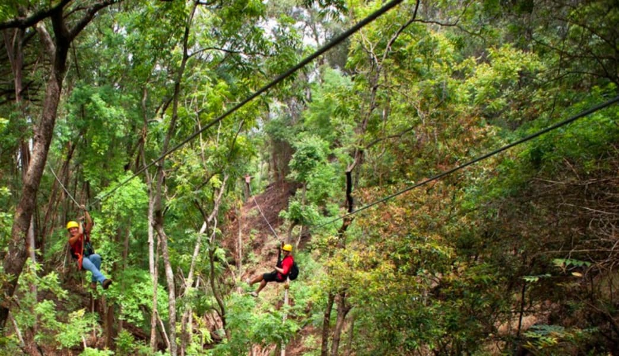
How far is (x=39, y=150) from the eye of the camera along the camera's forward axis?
4.79 meters

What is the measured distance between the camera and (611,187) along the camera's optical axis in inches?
171

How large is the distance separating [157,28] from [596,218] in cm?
619

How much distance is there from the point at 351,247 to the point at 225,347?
321 centimetres

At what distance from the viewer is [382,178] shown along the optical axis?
26.7ft

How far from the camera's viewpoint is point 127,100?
1060 cm

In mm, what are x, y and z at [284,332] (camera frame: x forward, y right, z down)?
(7359, -477, 2957)

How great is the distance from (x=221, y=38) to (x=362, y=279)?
4.42 m

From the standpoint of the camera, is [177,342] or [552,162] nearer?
[552,162]

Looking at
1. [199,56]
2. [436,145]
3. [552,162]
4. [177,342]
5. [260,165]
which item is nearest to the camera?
[552,162]

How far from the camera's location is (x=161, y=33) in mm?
5652

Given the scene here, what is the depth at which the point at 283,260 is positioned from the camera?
23.6ft

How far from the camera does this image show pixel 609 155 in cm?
429

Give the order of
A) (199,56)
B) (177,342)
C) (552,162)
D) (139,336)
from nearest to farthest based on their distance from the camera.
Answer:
(552,162), (199,56), (177,342), (139,336)

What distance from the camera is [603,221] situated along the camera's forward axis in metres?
4.32

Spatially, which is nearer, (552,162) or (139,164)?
(552,162)

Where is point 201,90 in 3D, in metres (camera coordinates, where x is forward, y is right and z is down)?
(8.38, -2.35, -1.91)

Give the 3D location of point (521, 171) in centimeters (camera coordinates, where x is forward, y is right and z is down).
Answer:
(537, 296, -10)

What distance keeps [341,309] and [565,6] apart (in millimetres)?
5709

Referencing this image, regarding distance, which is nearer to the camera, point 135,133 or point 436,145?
point 436,145

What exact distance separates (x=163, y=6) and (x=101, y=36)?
7586 mm

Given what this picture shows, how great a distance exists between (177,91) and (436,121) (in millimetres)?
4666

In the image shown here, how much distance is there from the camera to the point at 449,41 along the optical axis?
7766 mm
